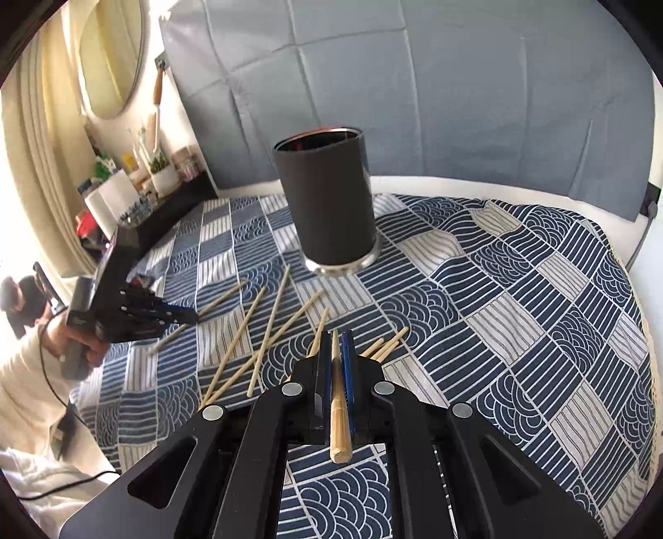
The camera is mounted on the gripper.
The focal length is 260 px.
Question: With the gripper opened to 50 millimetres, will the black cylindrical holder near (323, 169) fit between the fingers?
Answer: No.

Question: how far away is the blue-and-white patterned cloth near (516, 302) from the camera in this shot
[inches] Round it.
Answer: About 9 inches from the camera.

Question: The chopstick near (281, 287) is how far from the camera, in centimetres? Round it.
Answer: Depth: 33 centimetres.

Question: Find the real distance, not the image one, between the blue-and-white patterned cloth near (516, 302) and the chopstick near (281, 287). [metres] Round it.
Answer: About 0.29 metres.

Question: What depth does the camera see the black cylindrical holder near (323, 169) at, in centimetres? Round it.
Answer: About 24 centimetres.

